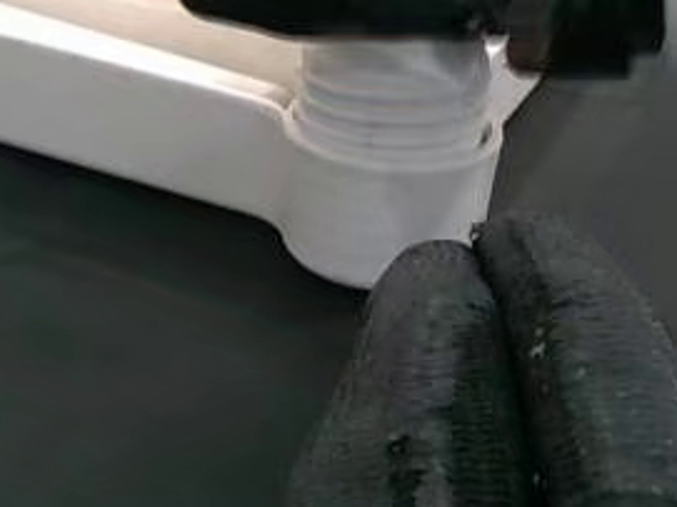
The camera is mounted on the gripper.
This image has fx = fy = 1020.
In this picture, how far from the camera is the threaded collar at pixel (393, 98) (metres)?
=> approximately 0.236 m
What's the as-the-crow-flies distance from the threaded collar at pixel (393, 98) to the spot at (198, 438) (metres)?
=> approximately 0.088 m
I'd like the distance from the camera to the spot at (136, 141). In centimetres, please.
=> approximately 29.1 cm
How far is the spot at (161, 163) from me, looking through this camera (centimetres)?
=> approximately 29.0 cm
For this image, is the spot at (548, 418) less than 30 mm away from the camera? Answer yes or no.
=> no
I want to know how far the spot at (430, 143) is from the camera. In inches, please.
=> approximately 9.5 in
